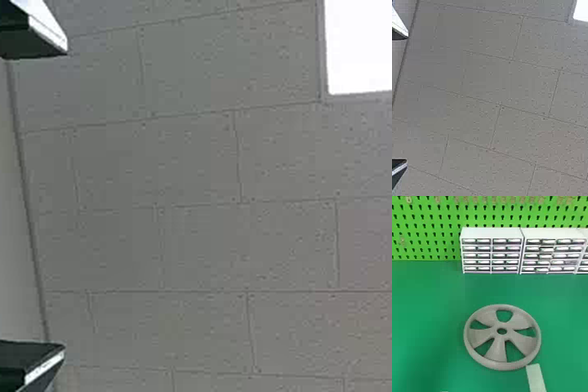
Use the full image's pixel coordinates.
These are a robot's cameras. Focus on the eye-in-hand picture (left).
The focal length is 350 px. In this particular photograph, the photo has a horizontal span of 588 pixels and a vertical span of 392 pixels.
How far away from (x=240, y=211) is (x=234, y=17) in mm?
600

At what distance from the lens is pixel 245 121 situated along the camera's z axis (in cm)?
109.4

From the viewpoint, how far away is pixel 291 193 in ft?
3.531

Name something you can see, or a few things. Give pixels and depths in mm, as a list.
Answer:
- tiled ceiling (289, 245): 1097 mm

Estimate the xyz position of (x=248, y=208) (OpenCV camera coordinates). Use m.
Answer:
(0.174, 0.040, 1.124)

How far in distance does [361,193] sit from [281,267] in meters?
0.342

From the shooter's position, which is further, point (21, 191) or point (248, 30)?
point (21, 191)

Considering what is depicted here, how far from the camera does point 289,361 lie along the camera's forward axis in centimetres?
114.3

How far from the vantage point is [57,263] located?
1.372 meters

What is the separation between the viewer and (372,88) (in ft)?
3.191

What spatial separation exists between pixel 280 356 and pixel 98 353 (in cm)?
68.0

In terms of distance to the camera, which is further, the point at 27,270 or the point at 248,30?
the point at 27,270

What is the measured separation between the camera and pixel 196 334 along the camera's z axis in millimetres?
1235

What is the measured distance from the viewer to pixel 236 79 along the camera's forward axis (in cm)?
108.7

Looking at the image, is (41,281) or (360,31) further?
(41,281)

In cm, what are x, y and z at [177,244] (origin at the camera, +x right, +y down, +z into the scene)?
(-5.9, 16.4, 121.5)

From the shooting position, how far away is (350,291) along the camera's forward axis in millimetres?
1054

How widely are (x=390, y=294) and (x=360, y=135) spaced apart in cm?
50.4
